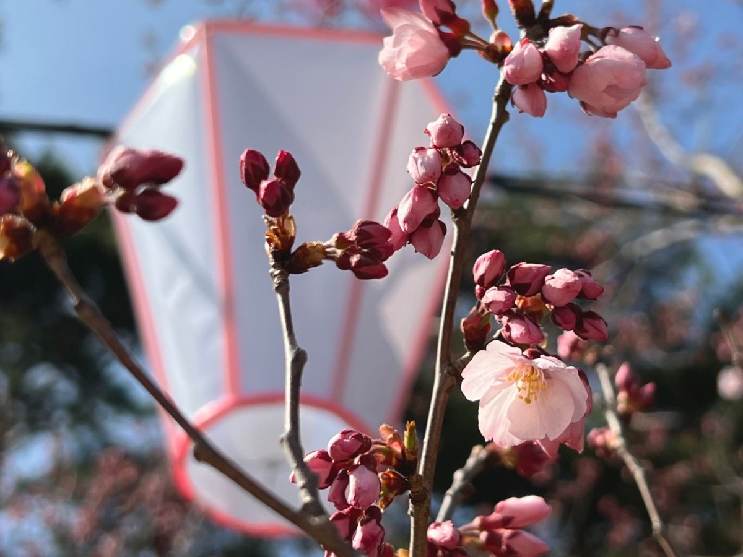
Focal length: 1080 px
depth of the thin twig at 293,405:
24.4 centimetres
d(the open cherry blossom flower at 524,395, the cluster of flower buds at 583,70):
8.4 centimetres
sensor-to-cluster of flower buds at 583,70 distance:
26.8 centimetres
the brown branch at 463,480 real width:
0.6 centimetres
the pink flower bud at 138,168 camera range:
24.5 centimetres
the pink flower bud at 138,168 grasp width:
0.8 centimetres
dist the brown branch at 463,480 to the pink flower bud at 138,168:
14.6 centimetres
